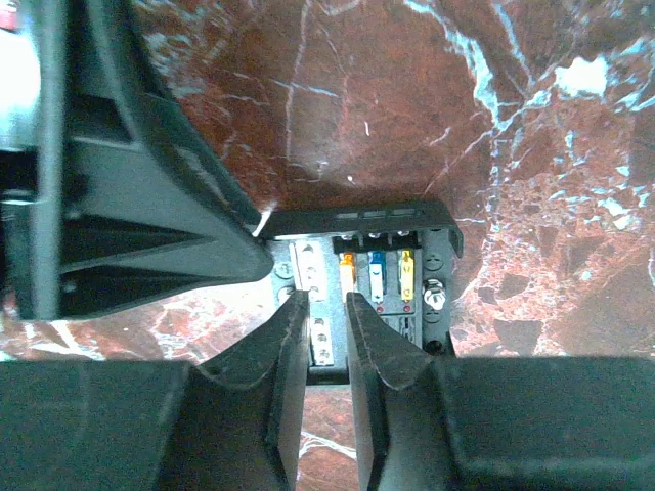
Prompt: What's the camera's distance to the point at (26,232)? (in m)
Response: Roughly 0.11 metres.

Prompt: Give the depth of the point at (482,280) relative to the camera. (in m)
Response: Roughly 0.20 metres.

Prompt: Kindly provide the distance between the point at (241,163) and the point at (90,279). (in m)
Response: Roughly 0.08 metres.

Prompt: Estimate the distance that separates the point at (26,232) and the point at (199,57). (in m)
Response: Roughly 0.10 metres.

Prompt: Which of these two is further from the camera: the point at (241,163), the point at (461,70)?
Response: The point at (241,163).

